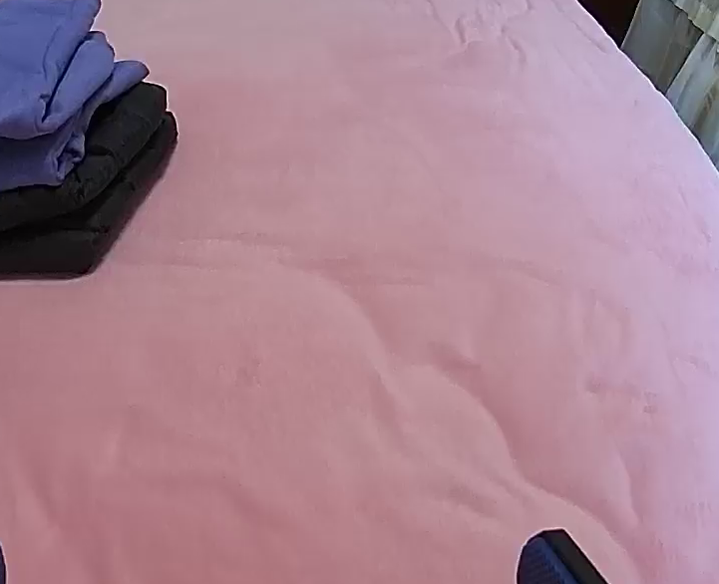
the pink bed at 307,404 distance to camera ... 19.9 inches
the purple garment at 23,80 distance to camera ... 20.9 inches
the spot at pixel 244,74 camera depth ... 34.9 inches
